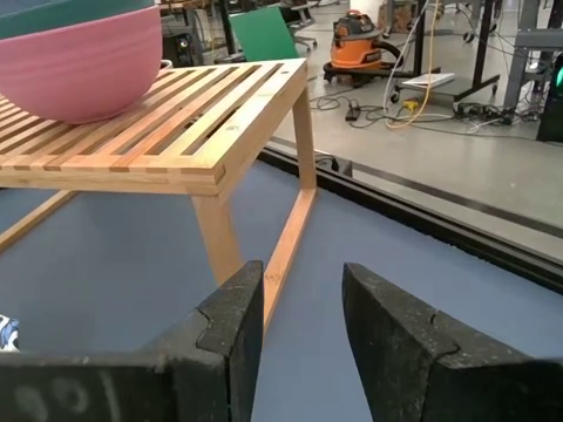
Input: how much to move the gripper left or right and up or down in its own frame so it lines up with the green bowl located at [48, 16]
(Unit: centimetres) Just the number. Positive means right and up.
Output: (-15.9, 9.0)
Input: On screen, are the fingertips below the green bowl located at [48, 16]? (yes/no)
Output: yes
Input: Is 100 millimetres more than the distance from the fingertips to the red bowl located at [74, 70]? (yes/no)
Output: no
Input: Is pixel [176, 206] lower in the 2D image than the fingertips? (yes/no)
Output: no
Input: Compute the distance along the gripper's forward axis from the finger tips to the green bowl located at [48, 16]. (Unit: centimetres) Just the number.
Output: 18.5
